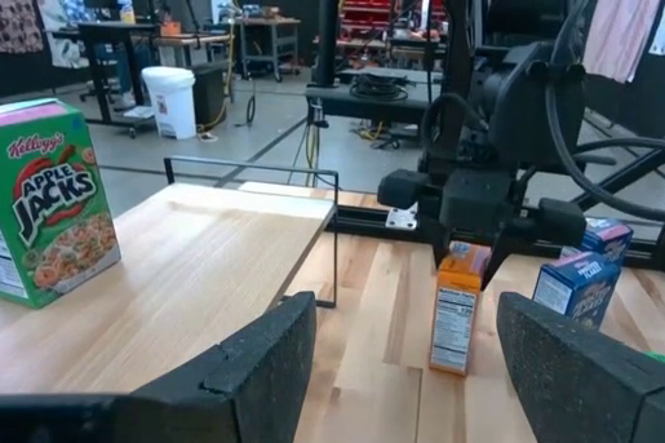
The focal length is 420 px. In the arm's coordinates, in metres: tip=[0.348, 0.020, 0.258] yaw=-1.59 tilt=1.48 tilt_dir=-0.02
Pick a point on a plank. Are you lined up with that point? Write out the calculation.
Plank: pixel (213, 253)
Spot straight below the gripper: below the picture
Error right in the picture ≈ -0.138 m
Error up in the picture ≈ 0.224 m
Picture right, in the arm's axes = (cos(yaw), sin(yaw)) = (cos(-1.59), sin(-1.59)) = (-0.019, -1.000)
Picture up, in the arm's axes = (-sin(yaw), cos(yaw)) = (1.000, -0.019)
Move = error right * picture right + error up * picture up = -0.138 * (-0.019, -1.000) + 0.224 * (1.000, -0.019) = (0.227, 0.134) m
Goal = tip + move = (0.348, 0.020) + (0.227, 0.134) = (0.575, 0.154) m
Distance to move = sqrt(0.227^2 + 0.134^2) = 0.264 m
Lined up (within 0.02 m)? 0.264 >= 0.02, so no
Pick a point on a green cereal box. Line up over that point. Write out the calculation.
Green cereal box: pixel (32, 213)
Spot straight below the gripper: below the picture
Error right in the picture ≈ -0.224 m
Error up in the picture ≈ 0.155 m
Picture right, in the arm's axes = (cos(yaw), sin(yaw)) = (cos(-1.59), sin(-1.59)) = (-0.019, -1.000)
Picture up, in the arm's axes = (-sin(yaw), cos(yaw)) = (1.000, -0.019)
Move = error right * picture right + error up * picture up = -0.224 * (-0.019, -1.000) + 0.155 * (1.000, -0.019) = (0.159, 0.221) m
Goal = tip + move = (0.348, 0.020) + (0.159, 0.221) = (0.507, 0.241) m
Distance to move = sqrt(0.159^2 + 0.221^2) = 0.272 m
Lined up already (within 0.02 m)? 0.272 >= 0.02, so no
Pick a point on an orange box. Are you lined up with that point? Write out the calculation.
Orange box: pixel (462, 265)
Spot straight below the gripper: below the picture
Error right in the picture ≈ 0.087 m
Error up in the picture ≈ 0.267 m
Picture right, in the arm's axes = (cos(yaw), sin(yaw)) = (cos(-1.59), sin(-1.59)) = (-0.019, -1.000)
Picture up, in the arm's axes = (-sin(yaw), cos(yaw)) = (1.000, -0.019)
Move = error right * picture right + error up * picture up = 0.087 * (-0.019, -1.000) + 0.267 * (1.000, -0.019) = (0.265, -0.092) m
Goal = tip + move = (0.348, 0.020) + (0.265, -0.092) = (0.613, -0.072) m
Distance to move = sqrt(0.265^2 + (-0.092)^2) = 0.281 m
Lined up (within 0.02 m)? 0.281 >= 0.02, so no
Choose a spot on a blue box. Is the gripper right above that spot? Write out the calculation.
Blue box: pixel (577, 279)
Spot straight below the gripper: below the picture
Error right in the picture ≈ 0.193 m
Error up in the picture ≈ 0.249 m
Picture right, in the arm's axes = (cos(yaw), sin(yaw)) = (cos(-1.59), sin(-1.59)) = (-0.019, -1.000)
Picture up, in the arm's axes = (-sin(yaw), cos(yaw)) = (1.000, -0.019)
Move = error right * picture right + error up * picture up = 0.193 * (-0.019, -1.000) + 0.249 * (1.000, -0.019) = (0.245, -0.198) m
Goal = tip + move = (0.348, 0.020) + (0.245, -0.198) = (0.593, -0.178) m
Distance to move = sqrt(0.245^2 + (-0.198)^2) = 0.315 m
Lined up (within 0.02 m)? 0.315 >= 0.02, so no
